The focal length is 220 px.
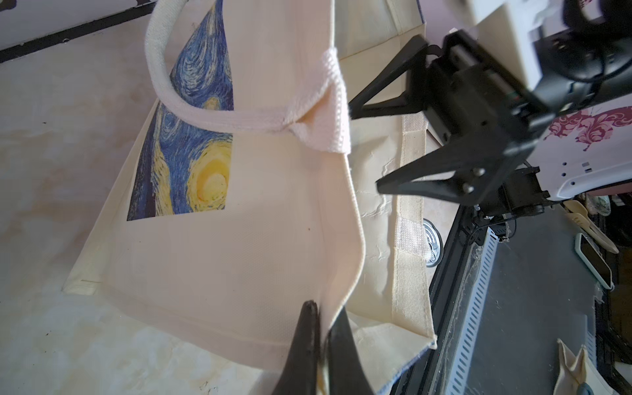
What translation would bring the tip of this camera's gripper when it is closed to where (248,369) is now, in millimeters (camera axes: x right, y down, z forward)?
(-91, 169, 192)

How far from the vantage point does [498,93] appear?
0.133m

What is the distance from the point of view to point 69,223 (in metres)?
0.267

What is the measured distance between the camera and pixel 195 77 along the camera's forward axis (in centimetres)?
16.8

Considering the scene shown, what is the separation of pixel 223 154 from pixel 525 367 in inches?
26.72

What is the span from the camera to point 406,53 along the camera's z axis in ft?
0.591

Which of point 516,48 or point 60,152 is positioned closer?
point 516,48

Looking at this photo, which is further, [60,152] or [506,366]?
[506,366]

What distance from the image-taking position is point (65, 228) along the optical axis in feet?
0.866

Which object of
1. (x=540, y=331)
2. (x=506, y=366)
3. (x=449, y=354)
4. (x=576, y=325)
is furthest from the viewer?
(x=576, y=325)

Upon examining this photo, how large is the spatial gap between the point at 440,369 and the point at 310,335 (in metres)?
0.450

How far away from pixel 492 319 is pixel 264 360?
0.553 m

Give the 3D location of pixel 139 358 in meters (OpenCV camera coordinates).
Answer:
(-0.205, 0.182, 0.254)

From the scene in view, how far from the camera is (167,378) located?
10.15 inches

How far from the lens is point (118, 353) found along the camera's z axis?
250mm

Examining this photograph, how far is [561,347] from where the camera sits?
50.0cm

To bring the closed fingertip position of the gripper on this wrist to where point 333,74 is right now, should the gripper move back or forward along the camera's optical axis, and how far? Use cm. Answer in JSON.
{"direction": "back", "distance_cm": 2.5}

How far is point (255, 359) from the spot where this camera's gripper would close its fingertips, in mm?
40

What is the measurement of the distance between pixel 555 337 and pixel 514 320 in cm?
13.3

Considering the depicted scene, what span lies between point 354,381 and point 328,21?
4.21 inches

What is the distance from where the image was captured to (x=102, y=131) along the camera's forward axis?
309mm

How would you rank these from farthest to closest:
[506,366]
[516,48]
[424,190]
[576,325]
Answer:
[576,325] → [506,366] → [424,190] → [516,48]

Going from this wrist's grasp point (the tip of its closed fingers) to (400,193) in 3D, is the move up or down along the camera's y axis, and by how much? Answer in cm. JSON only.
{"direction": "up", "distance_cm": 4.8}

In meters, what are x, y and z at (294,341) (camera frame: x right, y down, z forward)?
(-0.007, 0.046, 0.072)

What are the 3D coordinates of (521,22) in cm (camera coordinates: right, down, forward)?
(10.6, -8.2, 11.5)

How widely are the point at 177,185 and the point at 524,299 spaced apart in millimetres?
718
